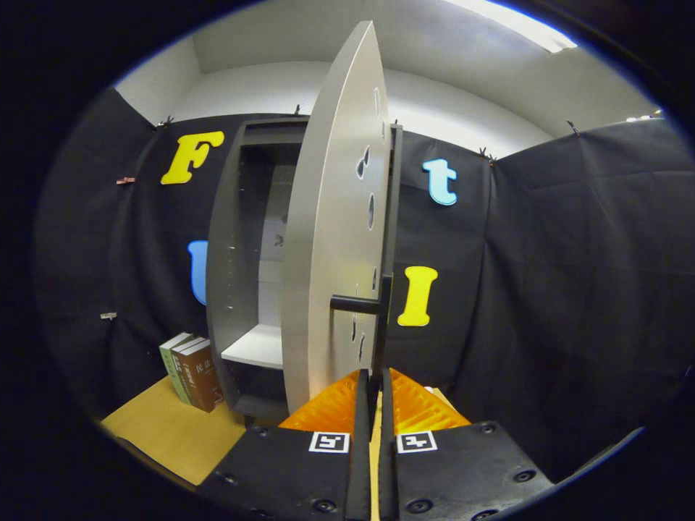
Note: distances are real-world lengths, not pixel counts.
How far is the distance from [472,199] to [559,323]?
3.290 ft

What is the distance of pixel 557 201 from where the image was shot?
73.6cm

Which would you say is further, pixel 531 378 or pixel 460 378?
pixel 460 378

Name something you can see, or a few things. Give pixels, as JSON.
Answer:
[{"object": "black bar handle", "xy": [383, 318]}, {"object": "tan tabletop", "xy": [162, 434]}, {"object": "grey cabinet", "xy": [231, 275]}, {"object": "white shelf", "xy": [256, 347]}]

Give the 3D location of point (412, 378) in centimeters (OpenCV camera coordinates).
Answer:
(36.4, 80.0, 120.6)

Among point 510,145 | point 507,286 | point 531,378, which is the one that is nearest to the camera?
point 531,378

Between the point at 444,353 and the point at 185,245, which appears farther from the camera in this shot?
the point at 444,353

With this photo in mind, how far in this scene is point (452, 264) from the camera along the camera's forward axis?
1258 mm

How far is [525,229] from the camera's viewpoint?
3.156ft

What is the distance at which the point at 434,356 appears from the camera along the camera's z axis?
4.001 feet

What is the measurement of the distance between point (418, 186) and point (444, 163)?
0.952ft

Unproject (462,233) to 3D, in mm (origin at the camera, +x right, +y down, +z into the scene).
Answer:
(675, -192, 1277)

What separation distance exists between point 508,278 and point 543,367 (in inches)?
22.52

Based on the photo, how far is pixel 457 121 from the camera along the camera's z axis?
138.3cm

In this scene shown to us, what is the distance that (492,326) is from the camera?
105.9cm

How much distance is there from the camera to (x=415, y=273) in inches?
48.67

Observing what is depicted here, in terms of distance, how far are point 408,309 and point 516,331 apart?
1.937 feet

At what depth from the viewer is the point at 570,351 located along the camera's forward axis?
0.522 metres
